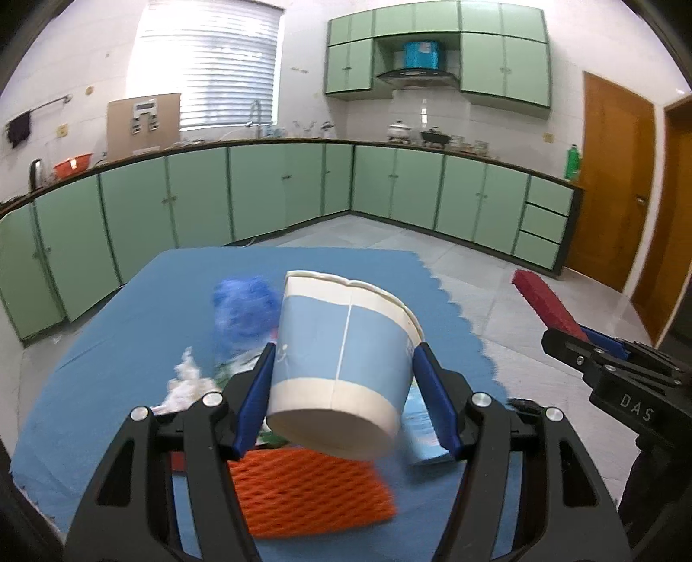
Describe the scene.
A black gripper with blue finger pads holds a blue and white paper cup above a table covered with a blue cloth. On the table are an orange textured item, a crumpled blue plastic bag and some white crumpled material, and another black gripper holds a dark red object at the right. Behind is a kitchen with pale green cabinets, a range hood, a window with blinds and brown wooden doors.
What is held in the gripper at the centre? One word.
Cup
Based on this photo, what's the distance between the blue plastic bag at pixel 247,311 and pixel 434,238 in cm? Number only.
211.7
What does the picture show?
A wide-angle view of a robotic gripper holding a paper cup over a cluttered blue-covered table in a kitchen with green cabinets.
